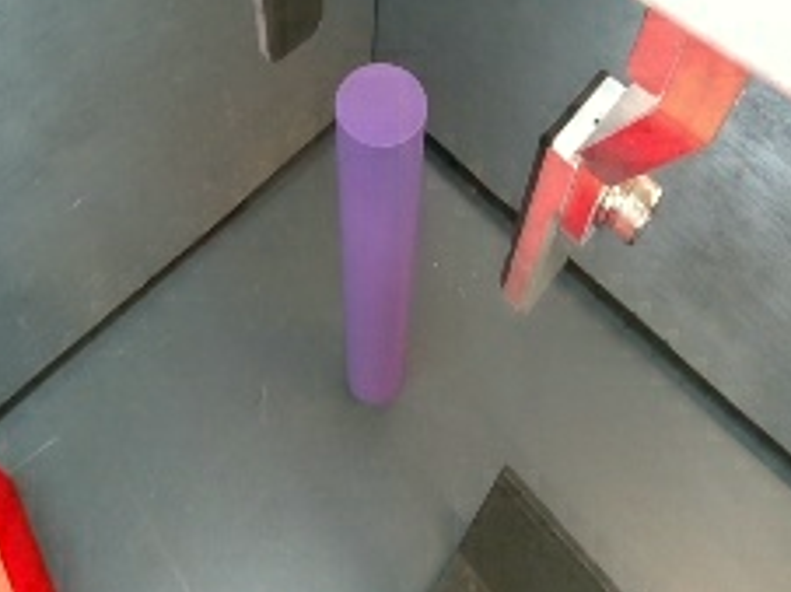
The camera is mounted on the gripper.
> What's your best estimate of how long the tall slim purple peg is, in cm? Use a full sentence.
Based on the photo, the length of the tall slim purple peg is estimated at 14.9 centimeters.
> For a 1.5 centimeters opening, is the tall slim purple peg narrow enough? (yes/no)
No
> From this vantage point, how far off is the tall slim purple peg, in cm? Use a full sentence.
The tall slim purple peg is at a depth of 21.1 centimeters.
